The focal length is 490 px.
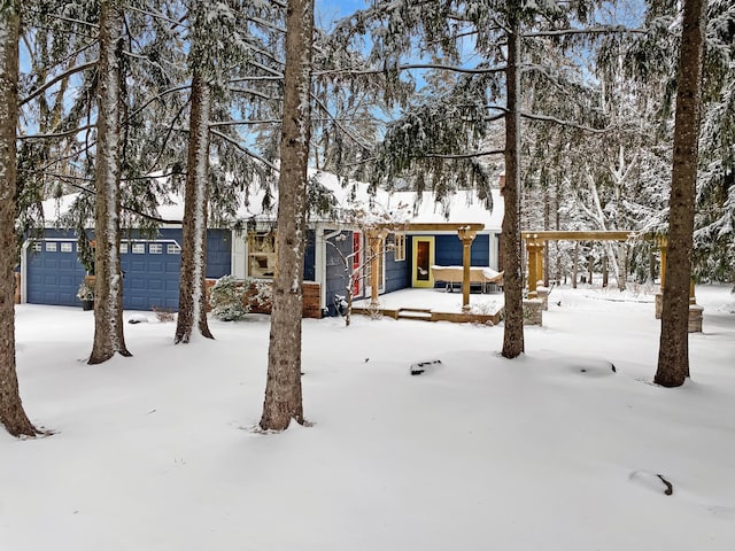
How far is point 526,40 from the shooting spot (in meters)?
7.71

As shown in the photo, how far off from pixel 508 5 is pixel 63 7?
19.3 feet

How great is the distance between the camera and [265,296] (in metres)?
11.9

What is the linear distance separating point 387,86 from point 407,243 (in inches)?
505

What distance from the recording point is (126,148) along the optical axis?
7.82m

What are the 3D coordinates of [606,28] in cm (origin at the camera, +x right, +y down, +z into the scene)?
(312, -322, 644)

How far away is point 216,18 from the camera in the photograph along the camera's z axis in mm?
5715

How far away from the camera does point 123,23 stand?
7168 millimetres

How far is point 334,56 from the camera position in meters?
7.64

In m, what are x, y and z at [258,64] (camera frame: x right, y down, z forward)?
(-1.67, -3.25, 7.62)

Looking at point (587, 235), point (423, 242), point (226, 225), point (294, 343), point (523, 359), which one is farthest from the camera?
point (423, 242)

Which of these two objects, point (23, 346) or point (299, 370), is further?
point (23, 346)

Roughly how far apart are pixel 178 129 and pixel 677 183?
25.2 feet

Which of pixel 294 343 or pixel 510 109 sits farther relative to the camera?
pixel 510 109

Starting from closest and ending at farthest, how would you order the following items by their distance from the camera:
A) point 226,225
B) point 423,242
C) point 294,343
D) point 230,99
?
1. point 294,343
2. point 230,99
3. point 226,225
4. point 423,242

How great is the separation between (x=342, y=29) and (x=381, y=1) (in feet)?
2.07

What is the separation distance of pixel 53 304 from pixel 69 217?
7029mm

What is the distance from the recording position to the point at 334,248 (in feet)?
40.4

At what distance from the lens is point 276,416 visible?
4367 millimetres

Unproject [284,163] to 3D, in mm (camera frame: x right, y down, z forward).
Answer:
(-716, -963, 4254)

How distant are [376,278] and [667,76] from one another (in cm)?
782

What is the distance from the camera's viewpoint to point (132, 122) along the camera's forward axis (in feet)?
26.5
